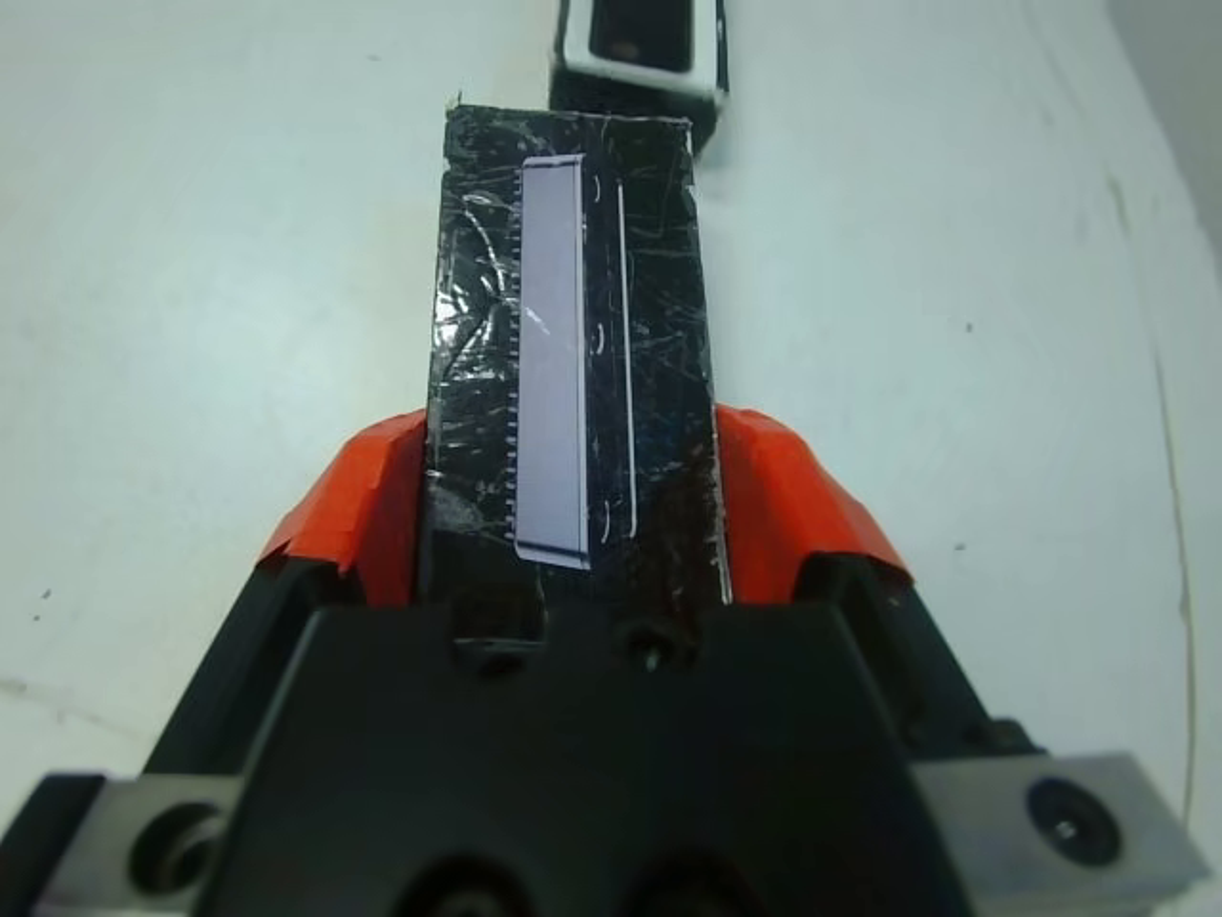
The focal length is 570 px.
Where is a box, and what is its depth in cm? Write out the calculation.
Position in the image: (575, 491)
Opposite edges: (433, 353), (709, 371)
Size in the image = sqrt((709 - 433)^2 + (371 - 353)^2) = 277 px
Physical size ≈ 5.7 cm
Distance from the camera = focal length * physical size / size in the image = 570 * 5.7 / 277 = 11.7 cm
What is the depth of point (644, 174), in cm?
13.4
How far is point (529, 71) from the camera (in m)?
0.181
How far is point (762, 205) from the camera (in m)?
0.176
